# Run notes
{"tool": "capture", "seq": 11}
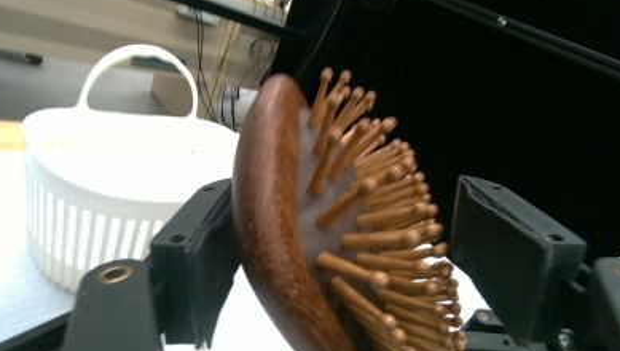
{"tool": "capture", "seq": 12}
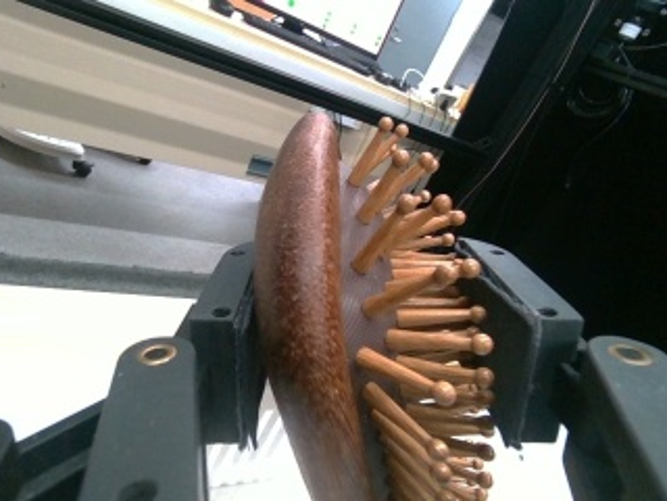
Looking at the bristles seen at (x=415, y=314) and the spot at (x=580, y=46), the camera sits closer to the bristles seen at (x=415, y=314).
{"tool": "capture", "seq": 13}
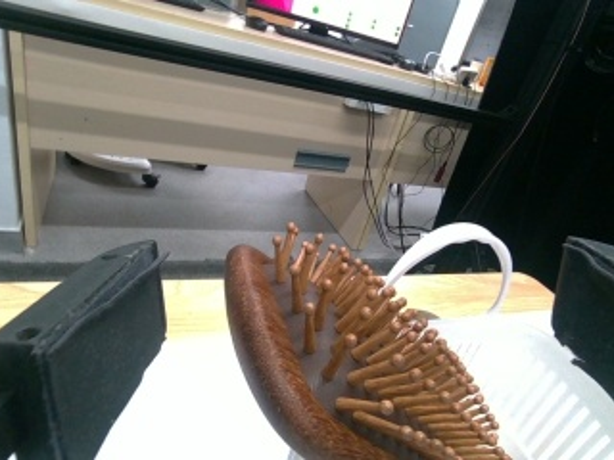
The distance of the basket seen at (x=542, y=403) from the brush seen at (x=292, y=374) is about 0.223 m.
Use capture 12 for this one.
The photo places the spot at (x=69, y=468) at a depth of 0.061 m.
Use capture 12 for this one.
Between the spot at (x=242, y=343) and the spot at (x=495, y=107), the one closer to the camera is the spot at (x=242, y=343).
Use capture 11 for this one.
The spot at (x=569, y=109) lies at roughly 1.015 m from the camera.
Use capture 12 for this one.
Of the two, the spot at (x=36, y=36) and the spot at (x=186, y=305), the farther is the spot at (x=36, y=36).
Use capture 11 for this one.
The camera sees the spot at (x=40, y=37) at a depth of 1.132 m.
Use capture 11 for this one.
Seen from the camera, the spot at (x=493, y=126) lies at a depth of 1.186 m.
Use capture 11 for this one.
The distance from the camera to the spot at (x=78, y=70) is 1.838 m.
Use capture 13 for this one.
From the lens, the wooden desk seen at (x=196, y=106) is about 1.222 m away.
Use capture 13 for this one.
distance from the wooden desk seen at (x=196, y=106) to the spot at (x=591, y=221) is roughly 1.259 m
